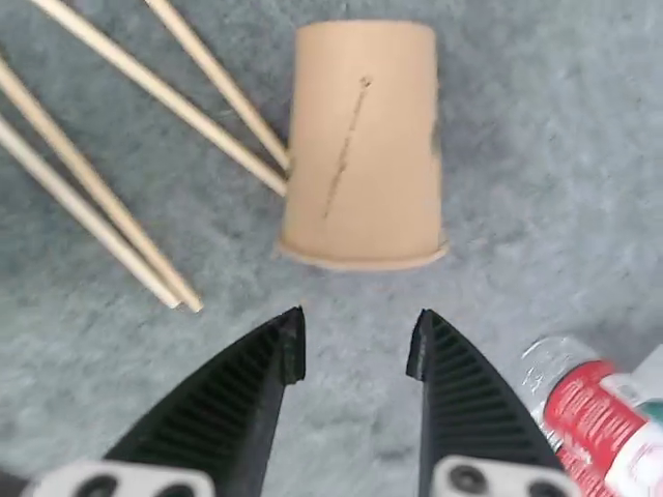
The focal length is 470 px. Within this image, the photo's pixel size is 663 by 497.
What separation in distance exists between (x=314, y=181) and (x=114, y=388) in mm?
150

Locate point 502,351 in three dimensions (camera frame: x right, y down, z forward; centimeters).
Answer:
(11.5, 7.3, 33.3)

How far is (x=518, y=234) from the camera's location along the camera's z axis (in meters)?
0.292

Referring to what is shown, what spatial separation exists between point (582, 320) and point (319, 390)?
20.9 cm

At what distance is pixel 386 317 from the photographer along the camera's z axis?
0.279m

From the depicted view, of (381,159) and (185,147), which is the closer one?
(381,159)

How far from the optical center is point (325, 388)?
285 millimetres

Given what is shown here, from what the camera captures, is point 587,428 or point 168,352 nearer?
point 168,352

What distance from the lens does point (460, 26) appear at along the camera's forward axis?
22.3 centimetres

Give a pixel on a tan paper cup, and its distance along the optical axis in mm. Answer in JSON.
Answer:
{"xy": [363, 145], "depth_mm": 168}

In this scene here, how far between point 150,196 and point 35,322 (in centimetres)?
7.6

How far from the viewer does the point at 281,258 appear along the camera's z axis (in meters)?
0.237

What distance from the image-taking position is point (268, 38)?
0.194 meters

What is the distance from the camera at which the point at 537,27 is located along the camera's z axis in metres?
0.239

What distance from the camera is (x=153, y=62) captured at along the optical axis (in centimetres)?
18.2

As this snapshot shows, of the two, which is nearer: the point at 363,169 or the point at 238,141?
the point at 363,169

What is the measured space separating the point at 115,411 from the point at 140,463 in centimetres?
18.6

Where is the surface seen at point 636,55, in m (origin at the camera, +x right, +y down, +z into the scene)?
(0.171, -0.112, 0.270)

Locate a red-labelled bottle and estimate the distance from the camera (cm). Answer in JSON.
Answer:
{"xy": [591, 415], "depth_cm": 29.4}
